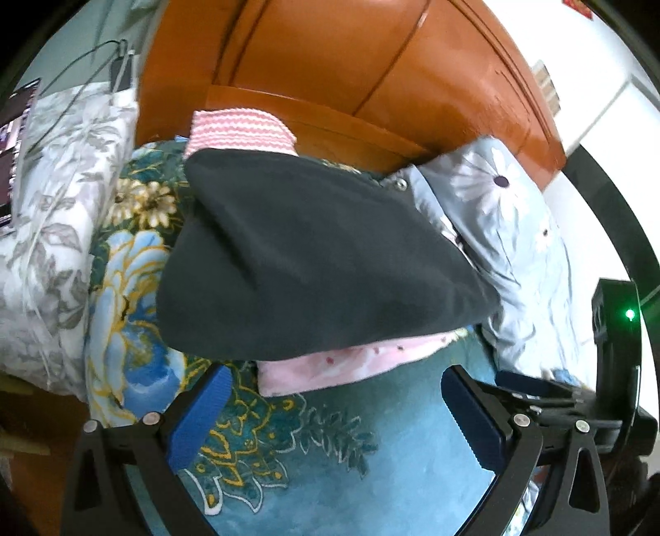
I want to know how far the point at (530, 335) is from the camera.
Roughly 40.4 cm.

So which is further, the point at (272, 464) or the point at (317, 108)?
The point at (317, 108).

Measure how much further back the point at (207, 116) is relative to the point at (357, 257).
Roughly 11.6 cm.

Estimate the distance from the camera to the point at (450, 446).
Roughly 27.5 cm.

